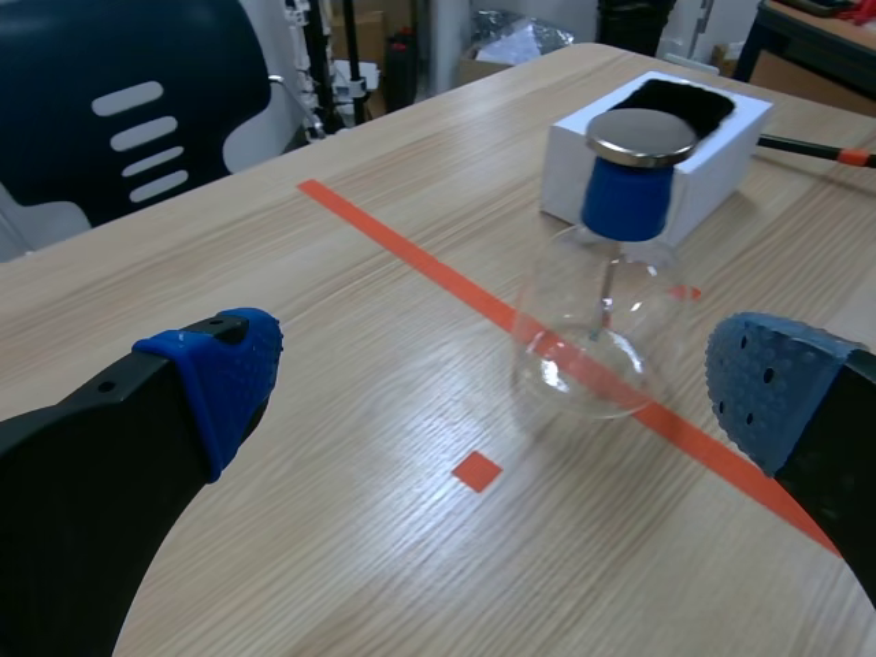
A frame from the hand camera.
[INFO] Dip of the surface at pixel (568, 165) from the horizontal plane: 88 deg
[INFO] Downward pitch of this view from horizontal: 45 deg
